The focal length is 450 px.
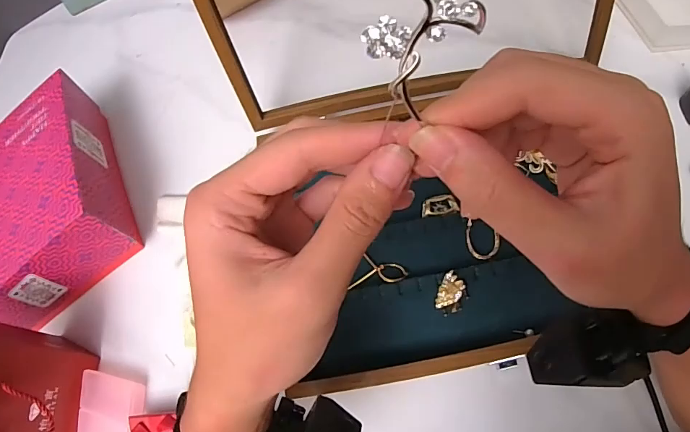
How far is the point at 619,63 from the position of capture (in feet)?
1.460

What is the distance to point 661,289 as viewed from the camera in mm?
134

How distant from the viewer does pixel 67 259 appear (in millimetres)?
371

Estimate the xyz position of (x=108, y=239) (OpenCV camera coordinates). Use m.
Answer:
(-0.230, 0.018, 0.386)

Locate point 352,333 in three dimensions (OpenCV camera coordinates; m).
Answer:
(0.005, 0.095, 0.353)

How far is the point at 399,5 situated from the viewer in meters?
0.497

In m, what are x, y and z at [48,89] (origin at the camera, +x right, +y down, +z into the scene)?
(-0.344, -0.153, 0.416)

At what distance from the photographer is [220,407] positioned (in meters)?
0.170

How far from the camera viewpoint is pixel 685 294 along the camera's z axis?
14.3 cm

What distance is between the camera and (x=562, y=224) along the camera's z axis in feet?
0.420

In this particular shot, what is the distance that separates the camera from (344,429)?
21.7cm

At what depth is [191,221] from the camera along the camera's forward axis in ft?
0.530
